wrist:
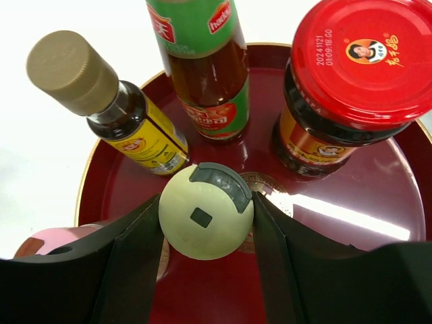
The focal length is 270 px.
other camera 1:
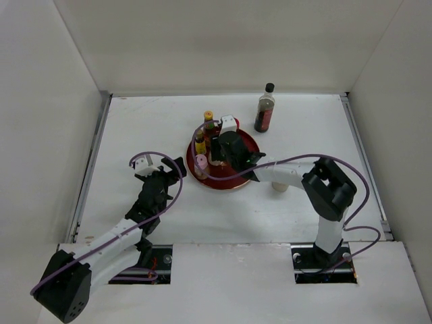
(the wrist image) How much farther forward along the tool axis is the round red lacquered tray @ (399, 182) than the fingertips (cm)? About 4.9cm
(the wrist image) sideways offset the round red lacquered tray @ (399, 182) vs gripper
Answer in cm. Right 16.0cm
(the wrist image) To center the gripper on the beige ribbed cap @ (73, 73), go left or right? Left
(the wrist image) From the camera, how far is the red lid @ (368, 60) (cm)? About 10.8cm
